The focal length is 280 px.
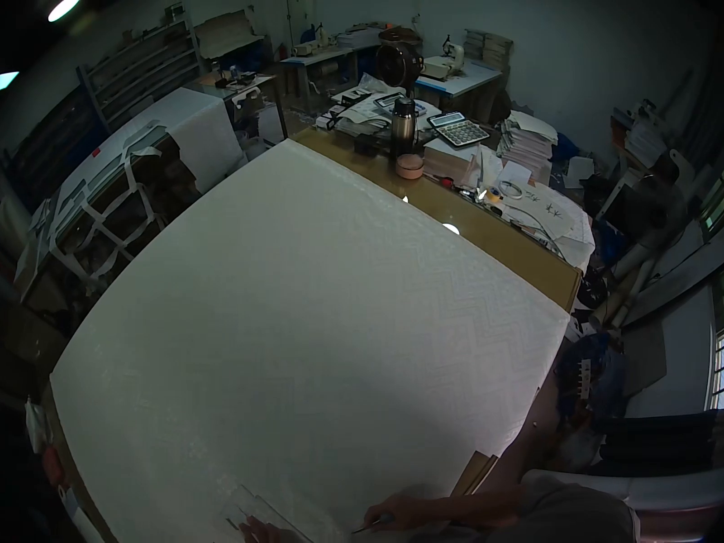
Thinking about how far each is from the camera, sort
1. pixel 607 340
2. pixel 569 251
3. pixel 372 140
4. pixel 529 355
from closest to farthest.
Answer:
pixel 529 355
pixel 569 251
pixel 372 140
pixel 607 340

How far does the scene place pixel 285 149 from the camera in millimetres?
981

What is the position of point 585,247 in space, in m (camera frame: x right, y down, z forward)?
(0.774, -0.080, 0.733)

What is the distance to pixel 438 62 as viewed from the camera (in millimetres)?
1849

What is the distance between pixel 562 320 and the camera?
588 millimetres

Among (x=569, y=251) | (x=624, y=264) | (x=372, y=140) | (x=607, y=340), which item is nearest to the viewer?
(x=569, y=251)

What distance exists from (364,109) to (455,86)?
139.4 centimetres

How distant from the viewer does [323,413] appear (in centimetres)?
51.3

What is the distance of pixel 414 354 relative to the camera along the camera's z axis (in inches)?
22.95

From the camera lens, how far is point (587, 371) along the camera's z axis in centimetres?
113.6

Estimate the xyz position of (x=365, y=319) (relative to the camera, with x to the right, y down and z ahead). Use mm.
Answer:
(8, 109, 627)

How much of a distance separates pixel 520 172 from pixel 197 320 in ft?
4.022

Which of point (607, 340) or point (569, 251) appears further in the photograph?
point (607, 340)

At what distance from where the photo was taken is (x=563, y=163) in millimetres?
2357

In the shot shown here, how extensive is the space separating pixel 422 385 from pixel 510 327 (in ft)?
0.849

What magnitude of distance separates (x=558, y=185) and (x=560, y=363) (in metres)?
1.456

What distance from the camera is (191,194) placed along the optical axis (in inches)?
66.95

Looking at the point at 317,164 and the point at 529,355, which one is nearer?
the point at 529,355

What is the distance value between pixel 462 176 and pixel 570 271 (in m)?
0.479

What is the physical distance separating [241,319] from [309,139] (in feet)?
2.698

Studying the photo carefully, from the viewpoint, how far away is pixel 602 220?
1789mm

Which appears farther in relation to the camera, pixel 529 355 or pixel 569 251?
pixel 569 251

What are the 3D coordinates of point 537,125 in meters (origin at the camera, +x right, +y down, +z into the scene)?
(1.065, -0.896, 1.271)
